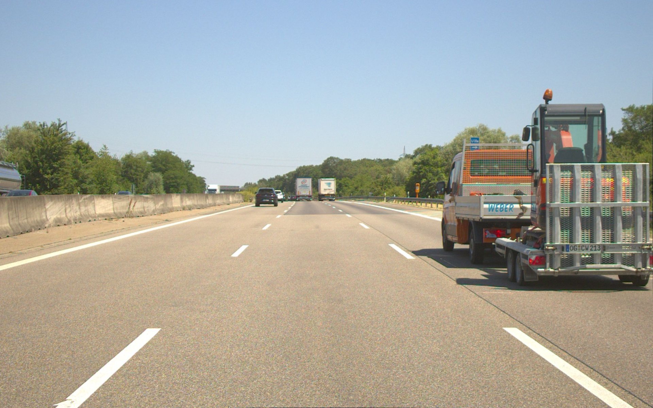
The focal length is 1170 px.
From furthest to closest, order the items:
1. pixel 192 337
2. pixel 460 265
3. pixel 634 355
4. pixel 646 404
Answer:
1. pixel 460 265
2. pixel 192 337
3. pixel 634 355
4. pixel 646 404

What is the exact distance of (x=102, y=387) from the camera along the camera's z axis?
343 inches

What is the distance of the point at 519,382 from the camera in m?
9.10

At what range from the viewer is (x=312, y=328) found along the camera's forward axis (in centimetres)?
1239

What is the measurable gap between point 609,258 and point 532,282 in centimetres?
217

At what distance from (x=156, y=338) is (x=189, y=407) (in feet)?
12.0

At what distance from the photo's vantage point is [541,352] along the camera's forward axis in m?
10.6

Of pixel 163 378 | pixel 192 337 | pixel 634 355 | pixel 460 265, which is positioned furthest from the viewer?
pixel 460 265

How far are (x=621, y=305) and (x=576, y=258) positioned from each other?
97cm

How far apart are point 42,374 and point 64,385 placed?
26.6 inches

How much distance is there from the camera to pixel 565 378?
9.21 metres

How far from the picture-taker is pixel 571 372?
9.54m

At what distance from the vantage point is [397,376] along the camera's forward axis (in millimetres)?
9229

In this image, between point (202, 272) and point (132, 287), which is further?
point (202, 272)

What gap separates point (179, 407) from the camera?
7.93m

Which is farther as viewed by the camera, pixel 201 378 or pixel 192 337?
pixel 192 337

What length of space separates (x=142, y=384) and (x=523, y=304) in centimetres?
737

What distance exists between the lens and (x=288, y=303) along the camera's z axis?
1500 centimetres

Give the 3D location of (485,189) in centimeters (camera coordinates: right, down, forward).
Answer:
(316, -21, 2283)

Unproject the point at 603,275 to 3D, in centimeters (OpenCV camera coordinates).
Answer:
(371, 101, 1549)

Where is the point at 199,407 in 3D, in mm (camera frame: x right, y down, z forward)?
(-850, 1406, 7934)

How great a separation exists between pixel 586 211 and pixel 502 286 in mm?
2570

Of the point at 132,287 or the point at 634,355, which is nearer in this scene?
the point at 634,355
